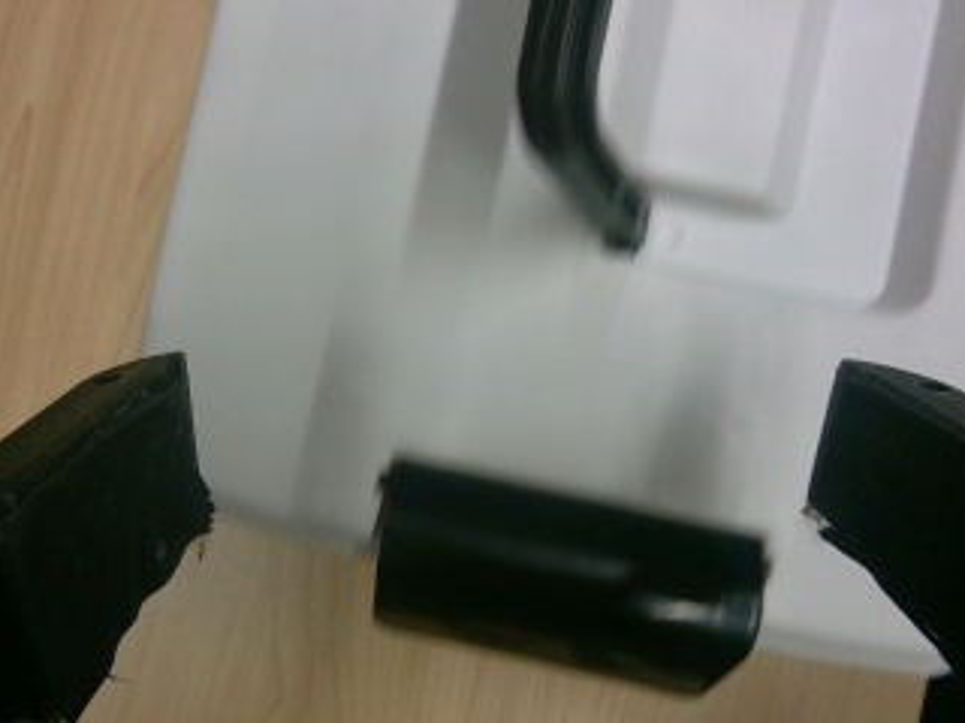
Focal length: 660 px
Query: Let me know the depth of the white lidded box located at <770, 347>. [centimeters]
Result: 12.1 cm
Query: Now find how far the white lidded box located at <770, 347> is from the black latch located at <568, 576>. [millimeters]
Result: 56 mm
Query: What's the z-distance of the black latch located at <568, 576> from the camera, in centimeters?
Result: 11.4 cm
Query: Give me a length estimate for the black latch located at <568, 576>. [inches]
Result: 2.7 in
